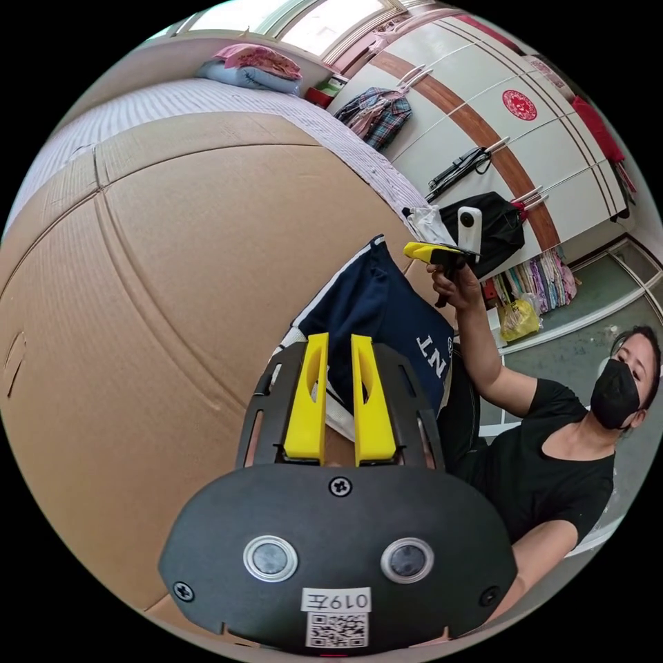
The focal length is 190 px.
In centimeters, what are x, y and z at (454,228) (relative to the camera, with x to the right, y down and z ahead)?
(113.2, -103.0, 147.8)

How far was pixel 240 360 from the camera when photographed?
0.699 feet

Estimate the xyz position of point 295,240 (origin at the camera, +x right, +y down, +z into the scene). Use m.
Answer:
(-0.070, -0.167, 0.312)

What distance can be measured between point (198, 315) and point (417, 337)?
0.351 metres

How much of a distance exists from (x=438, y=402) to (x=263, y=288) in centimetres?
35.8

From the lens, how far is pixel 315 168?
43.7cm

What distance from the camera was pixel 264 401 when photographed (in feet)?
0.259

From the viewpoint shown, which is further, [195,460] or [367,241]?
[367,241]

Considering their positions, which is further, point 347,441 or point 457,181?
point 457,181

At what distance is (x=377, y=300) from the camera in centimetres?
31.5

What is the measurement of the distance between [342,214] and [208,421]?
1.585 feet

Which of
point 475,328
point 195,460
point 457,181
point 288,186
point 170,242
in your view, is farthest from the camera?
point 457,181

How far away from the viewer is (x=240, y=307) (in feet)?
0.753

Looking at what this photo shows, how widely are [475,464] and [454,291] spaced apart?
557mm

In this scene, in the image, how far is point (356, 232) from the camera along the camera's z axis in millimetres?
423

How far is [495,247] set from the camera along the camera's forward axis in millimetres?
1349

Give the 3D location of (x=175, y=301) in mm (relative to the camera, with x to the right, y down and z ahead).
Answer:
(-190, -42, 183)

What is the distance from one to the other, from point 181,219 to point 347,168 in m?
0.609

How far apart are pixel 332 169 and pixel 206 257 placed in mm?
528

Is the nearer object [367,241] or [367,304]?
[367,304]

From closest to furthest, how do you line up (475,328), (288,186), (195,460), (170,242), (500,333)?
(195,460), (170,242), (288,186), (475,328), (500,333)

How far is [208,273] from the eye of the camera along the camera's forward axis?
0.215 metres

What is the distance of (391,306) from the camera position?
335mm
